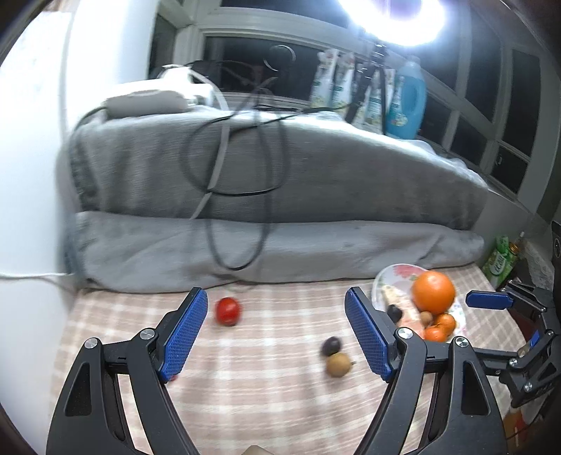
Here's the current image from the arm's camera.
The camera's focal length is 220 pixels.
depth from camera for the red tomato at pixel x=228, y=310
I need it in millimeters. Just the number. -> 225
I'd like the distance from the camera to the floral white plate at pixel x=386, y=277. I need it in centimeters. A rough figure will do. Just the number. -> 29
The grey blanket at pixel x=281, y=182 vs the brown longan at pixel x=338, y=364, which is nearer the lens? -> brown longan
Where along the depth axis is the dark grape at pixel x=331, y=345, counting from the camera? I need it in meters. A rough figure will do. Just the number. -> 0.21
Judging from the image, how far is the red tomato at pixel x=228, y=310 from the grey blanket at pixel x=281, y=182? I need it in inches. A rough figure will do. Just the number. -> 7
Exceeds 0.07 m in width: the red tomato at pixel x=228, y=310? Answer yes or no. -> No.
